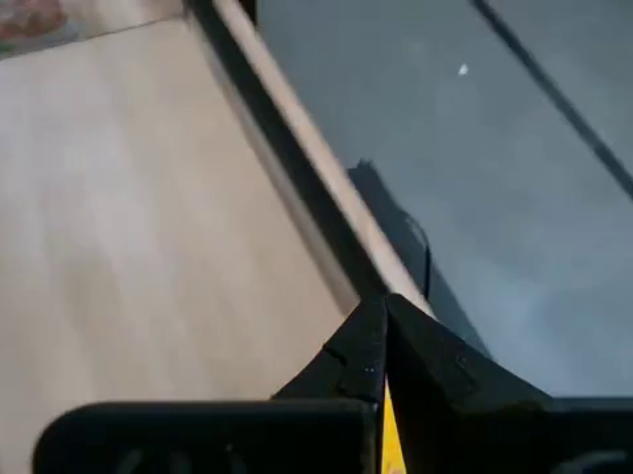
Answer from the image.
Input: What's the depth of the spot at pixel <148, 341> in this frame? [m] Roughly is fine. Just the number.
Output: 0.25
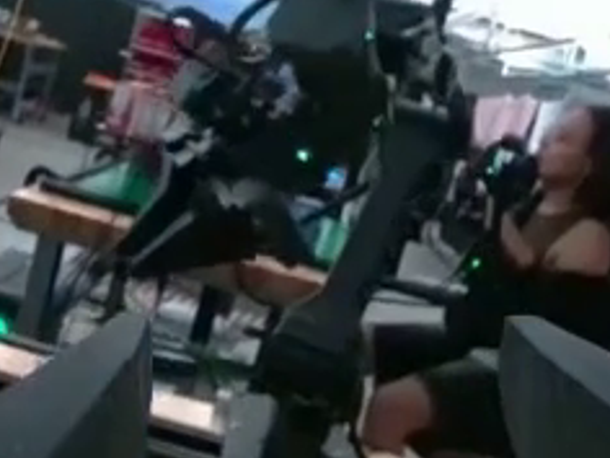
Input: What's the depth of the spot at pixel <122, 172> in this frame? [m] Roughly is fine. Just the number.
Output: 2.28
